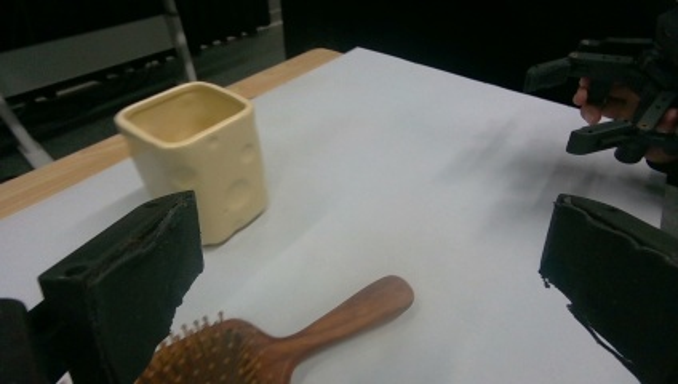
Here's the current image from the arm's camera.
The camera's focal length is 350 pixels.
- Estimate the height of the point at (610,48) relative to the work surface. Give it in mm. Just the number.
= 129
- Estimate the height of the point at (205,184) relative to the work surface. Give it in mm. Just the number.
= 75
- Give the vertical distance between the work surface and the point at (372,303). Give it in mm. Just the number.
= 19
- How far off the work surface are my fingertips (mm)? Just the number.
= 170
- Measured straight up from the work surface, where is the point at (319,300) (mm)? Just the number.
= 0
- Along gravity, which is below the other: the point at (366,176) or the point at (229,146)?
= point at (366,176)
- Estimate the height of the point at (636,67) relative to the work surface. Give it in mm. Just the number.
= 124
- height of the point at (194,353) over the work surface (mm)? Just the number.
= 27
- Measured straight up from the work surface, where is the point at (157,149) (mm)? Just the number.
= 109
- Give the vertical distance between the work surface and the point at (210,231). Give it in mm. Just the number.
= 25
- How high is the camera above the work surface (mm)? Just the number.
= 248
